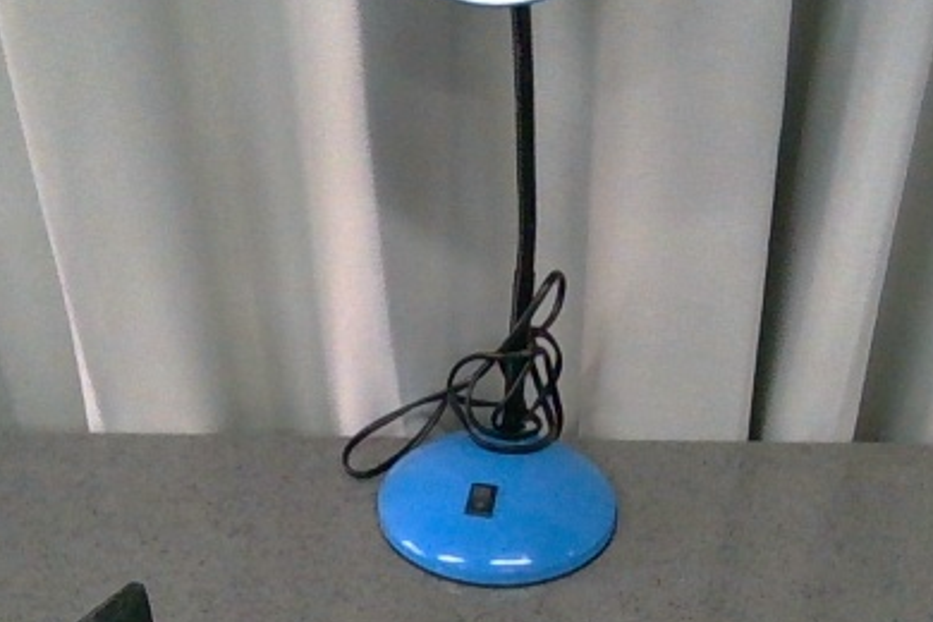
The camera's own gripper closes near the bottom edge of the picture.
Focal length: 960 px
Query: Tell me the distance from the camera to the blue lamp at 496,508. (in cm) Number only.
Result: 52.3
